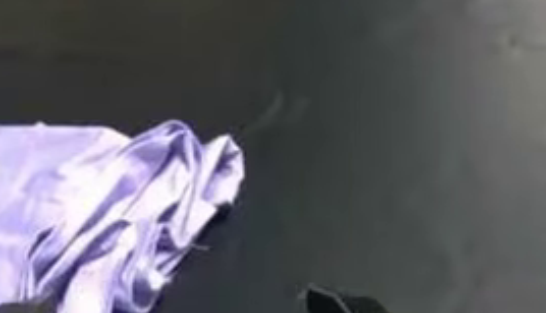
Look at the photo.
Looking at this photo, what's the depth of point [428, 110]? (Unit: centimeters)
44.0 cm.
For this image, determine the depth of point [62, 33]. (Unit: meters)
Close to 0.585 m.
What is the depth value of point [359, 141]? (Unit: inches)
I'd say 16.5 in.
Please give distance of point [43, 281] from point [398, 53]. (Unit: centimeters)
Just about 30.9 cm.
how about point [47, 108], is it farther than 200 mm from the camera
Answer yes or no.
Yes.
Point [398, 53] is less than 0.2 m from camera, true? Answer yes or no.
No.
